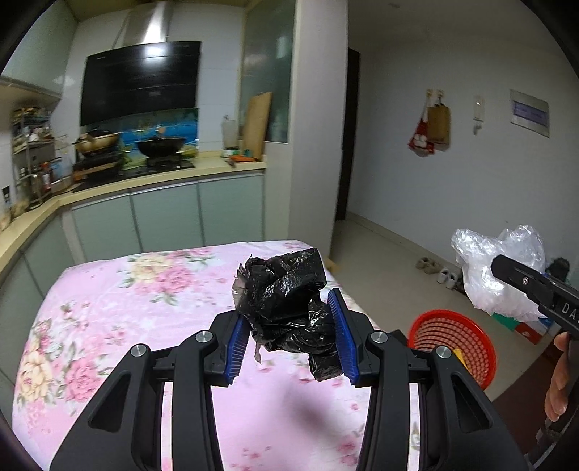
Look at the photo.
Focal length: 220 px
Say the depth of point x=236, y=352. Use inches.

Approximately 3.0 in

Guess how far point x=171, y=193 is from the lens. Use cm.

Approximately 98.6 cm

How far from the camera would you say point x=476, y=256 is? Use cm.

Approximately 12.9 cm

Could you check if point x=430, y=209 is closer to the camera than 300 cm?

Yes

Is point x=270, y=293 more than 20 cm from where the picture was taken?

No

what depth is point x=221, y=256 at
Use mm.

Approximately 477 mm

